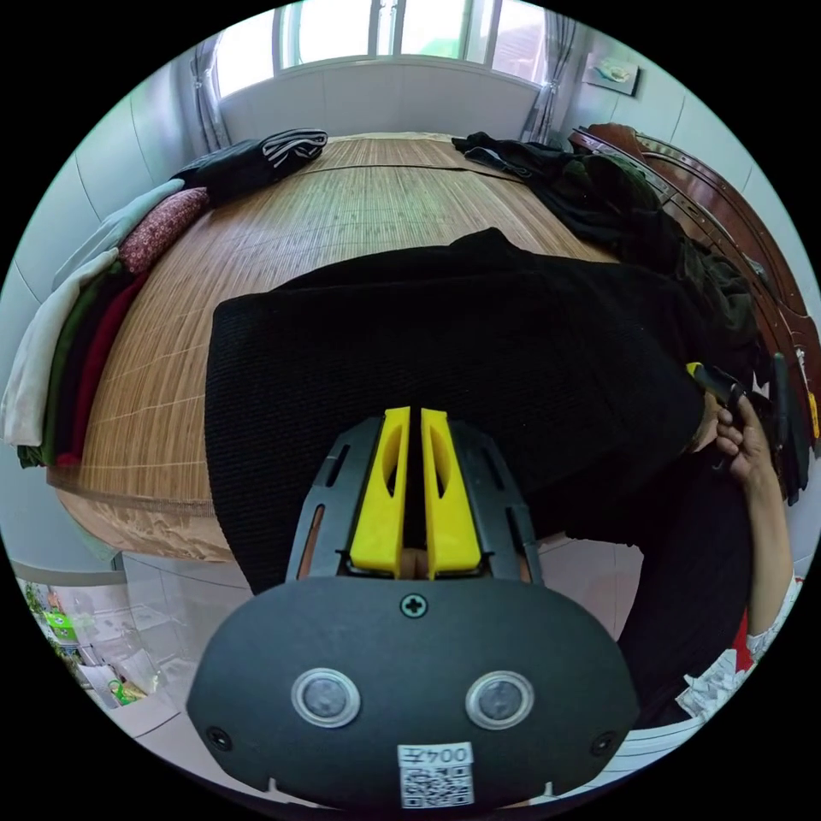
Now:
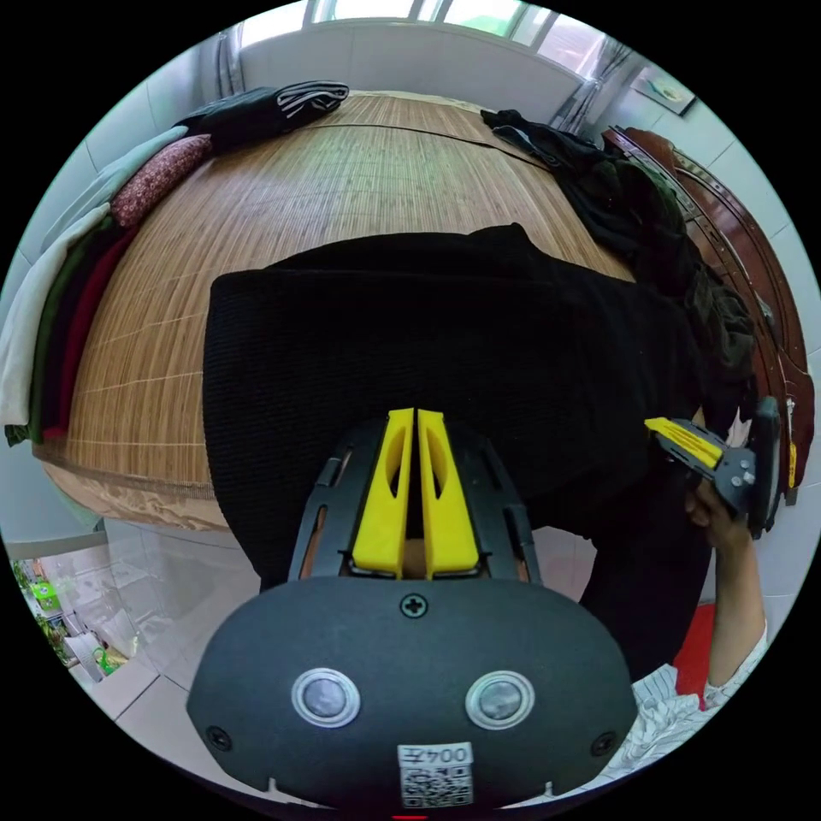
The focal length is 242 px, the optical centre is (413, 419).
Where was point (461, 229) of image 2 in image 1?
[443, 243]
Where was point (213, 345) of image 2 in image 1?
[214, 363]
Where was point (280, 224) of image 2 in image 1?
[276, 260]
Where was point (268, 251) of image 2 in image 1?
[267, 282]
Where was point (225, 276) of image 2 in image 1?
[224, 302]
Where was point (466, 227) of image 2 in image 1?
[447, 241]
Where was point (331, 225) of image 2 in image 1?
[322, 255]
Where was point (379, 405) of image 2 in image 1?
[375, 406]
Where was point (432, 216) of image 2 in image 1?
[414, 237]
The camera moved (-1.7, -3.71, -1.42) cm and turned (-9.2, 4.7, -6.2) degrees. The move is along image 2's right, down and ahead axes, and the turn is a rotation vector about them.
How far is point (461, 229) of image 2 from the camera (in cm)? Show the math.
Match in image 1: (443, 243)
Lens distortion: too large to triangulate
Estimated depth ≈ 30.1 cm
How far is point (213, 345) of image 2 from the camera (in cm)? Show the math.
Match in image 1: (214, 363)
Lens distortion: too large to triangulate
Estimated depth ≈ 17.5 cm
